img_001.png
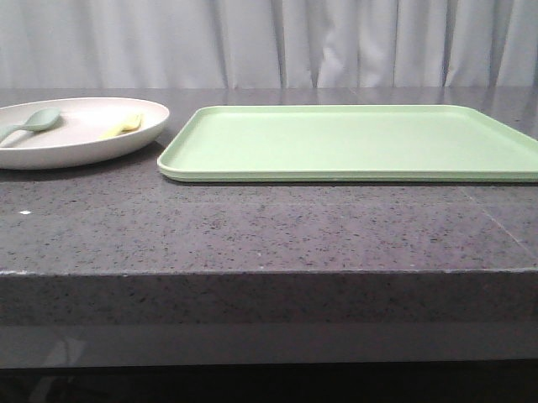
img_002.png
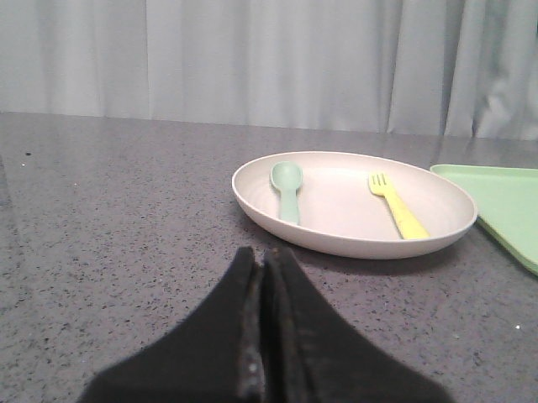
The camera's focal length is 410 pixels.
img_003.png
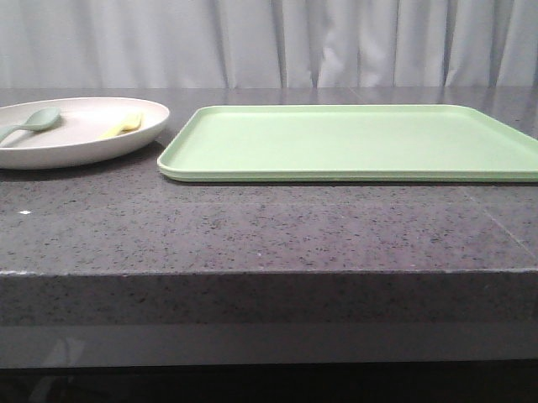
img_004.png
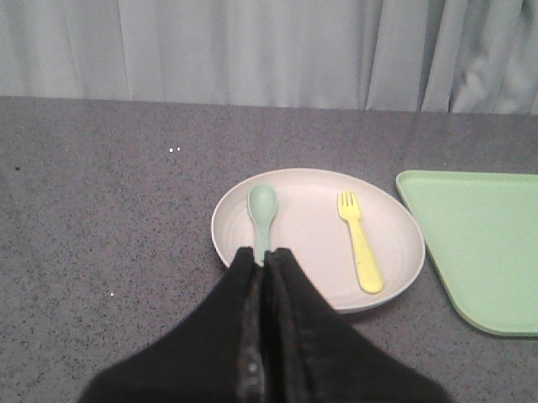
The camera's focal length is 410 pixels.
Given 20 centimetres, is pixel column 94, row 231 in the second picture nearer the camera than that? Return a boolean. False
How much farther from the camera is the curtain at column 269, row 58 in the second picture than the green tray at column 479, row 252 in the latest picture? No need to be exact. 27 centimetres.
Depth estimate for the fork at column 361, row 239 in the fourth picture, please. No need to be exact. 45 centimetres.
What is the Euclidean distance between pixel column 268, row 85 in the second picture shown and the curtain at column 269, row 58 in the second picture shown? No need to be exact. 4 centimetres.
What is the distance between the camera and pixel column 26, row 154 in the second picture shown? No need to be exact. 53 centimetres.
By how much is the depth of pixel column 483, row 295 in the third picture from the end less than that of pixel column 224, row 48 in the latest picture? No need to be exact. 43 centimetres.
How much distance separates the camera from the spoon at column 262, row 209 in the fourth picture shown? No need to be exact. 48 centimetres.
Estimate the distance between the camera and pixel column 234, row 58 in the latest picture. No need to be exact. 73 centimetres.
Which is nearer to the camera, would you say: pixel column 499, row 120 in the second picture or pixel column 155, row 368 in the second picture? Pixel column 155, row 368 in the second picture.
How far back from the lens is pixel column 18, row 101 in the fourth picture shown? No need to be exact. 74 centimetres.
